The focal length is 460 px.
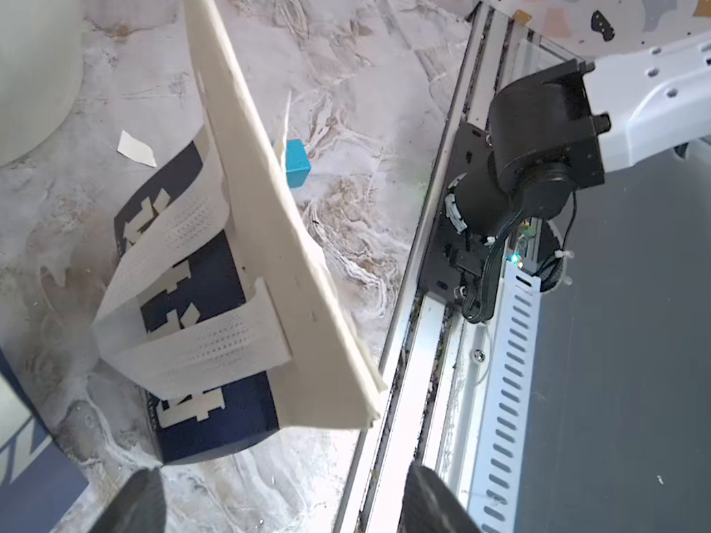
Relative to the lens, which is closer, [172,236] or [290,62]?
[172,236]

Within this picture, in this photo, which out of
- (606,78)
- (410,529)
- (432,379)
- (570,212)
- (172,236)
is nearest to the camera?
(410,529)

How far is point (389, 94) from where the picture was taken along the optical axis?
49.8 cm

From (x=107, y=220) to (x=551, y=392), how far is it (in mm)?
398

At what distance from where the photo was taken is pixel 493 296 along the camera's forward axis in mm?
440

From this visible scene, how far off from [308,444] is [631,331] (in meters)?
0.349

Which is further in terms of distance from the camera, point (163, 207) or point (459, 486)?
point (459, 486)

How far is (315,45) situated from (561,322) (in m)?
0.358

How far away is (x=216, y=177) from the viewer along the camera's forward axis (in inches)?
6.65

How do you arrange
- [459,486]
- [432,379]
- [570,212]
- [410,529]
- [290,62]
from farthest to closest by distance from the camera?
[570,212] > [290,62] > [432,379] > [459,486] > [410,529]

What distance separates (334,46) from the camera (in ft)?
1.617

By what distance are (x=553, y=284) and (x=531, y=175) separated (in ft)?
0.520

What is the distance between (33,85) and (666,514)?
1.926 feet

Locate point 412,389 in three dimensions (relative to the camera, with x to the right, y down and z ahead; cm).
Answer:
(4.2, 9.1, 38.9)

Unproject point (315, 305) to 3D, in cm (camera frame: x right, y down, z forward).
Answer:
(-1.2, 1.0, 12.3)

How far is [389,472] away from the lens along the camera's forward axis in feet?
1.175

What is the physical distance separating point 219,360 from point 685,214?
62.5 centimetres

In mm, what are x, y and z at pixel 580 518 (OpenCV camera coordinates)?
(171, 183, 407)

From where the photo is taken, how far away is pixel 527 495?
395 millimetres

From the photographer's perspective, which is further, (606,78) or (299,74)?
(299,74)

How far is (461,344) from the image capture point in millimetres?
419

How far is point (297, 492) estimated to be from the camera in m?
0.326

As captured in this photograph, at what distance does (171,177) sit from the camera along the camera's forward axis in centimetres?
20.0
